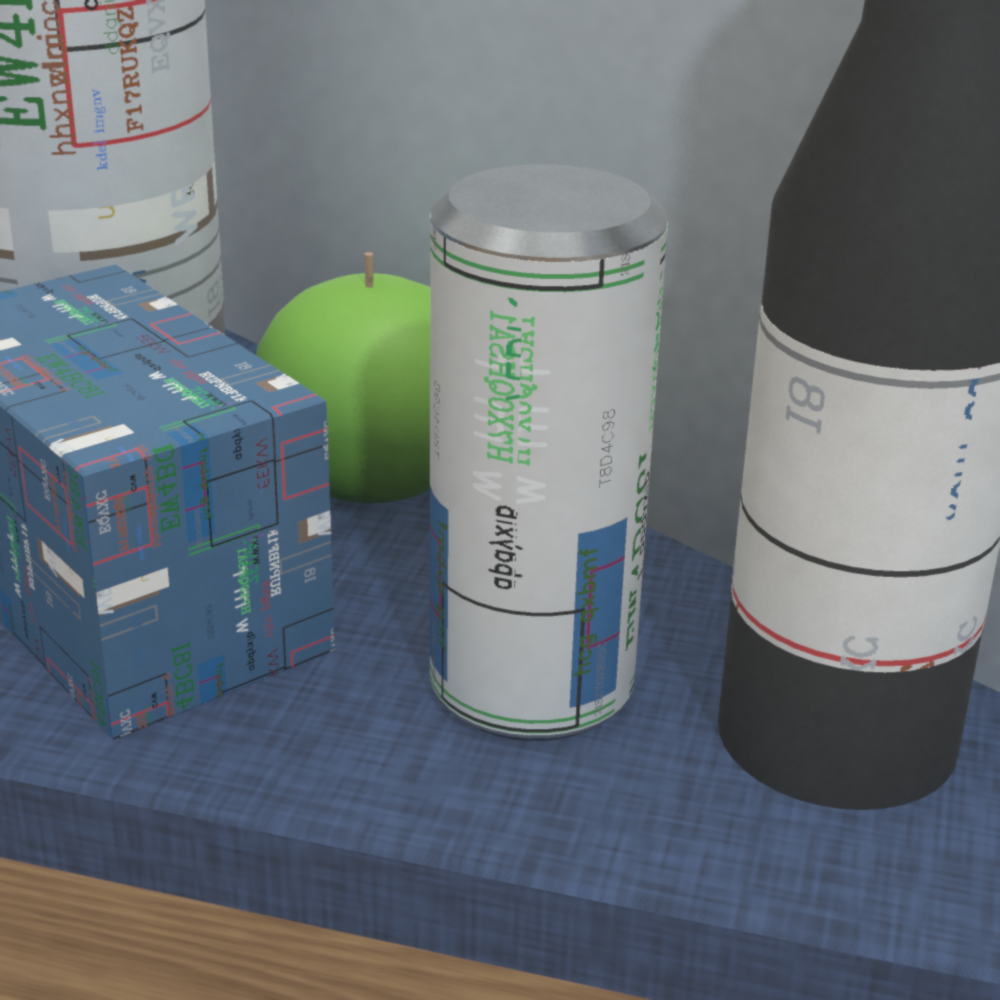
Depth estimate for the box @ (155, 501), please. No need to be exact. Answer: The depth is 16 inches.
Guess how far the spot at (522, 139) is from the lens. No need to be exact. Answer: That's 20 inches.
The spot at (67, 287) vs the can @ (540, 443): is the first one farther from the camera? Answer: yes
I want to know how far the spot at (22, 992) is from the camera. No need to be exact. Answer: Its depth is about 54 inches.
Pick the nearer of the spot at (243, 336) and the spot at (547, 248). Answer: It looks like the spot at (547, 248) is nearer.
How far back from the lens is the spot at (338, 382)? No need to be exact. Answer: Roughly 19 inches from the viewpoint.
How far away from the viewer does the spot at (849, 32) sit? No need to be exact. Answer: It's 16 inches away.
